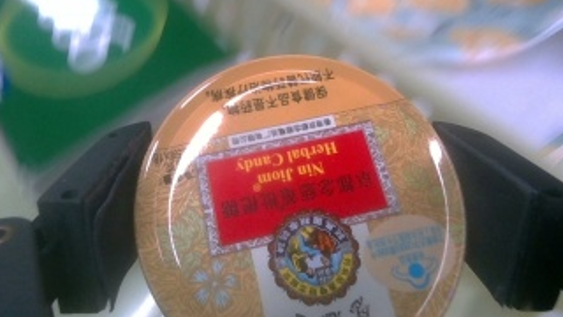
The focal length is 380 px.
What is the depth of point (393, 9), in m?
0.25
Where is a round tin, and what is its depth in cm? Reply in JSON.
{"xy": [298, 212], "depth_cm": 6.3}
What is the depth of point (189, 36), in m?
0.13
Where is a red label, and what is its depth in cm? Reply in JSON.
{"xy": [314, 175], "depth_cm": 6.6}
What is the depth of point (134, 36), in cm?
12.5
